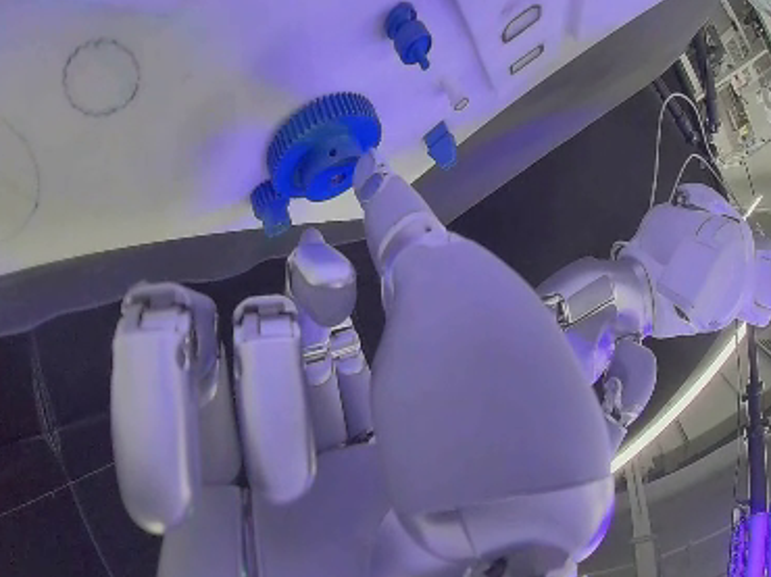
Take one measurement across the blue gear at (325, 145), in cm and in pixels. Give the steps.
Real span ≈ 5.6 cm
Edge pixels: (278, 193), (368, 103)
Apparent span = √((368 - 278)² + (193 - 103)²) = 127 px
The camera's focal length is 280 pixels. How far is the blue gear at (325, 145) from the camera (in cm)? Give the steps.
Distance from the camera = focal length · real span / apparent span = 280 · 5.6 / 127 = 12.3 cm
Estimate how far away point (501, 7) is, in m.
0.096
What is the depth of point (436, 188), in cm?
34.0
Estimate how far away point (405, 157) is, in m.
0.212
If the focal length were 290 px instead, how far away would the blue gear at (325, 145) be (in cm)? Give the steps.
Distance from the camera = focal length · real span / apparent span = 290 · 5.6 / 127 = 12.8 cm
